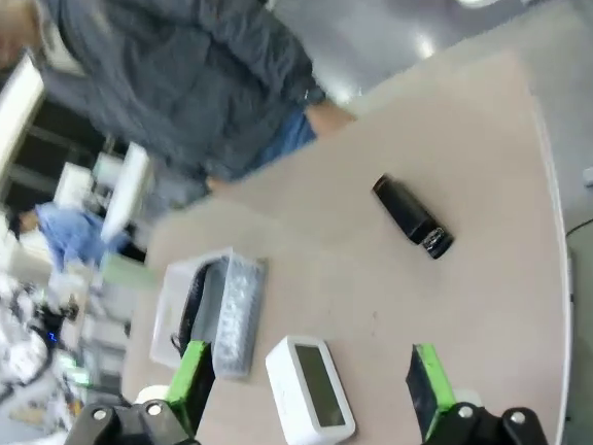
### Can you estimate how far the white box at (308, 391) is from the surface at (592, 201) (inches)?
38.9

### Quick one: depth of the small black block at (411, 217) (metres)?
0.377

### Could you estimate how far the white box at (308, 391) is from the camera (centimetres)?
37.8

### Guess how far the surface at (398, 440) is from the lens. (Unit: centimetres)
35.8

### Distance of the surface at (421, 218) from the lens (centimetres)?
36.8

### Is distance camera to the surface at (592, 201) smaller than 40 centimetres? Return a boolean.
False

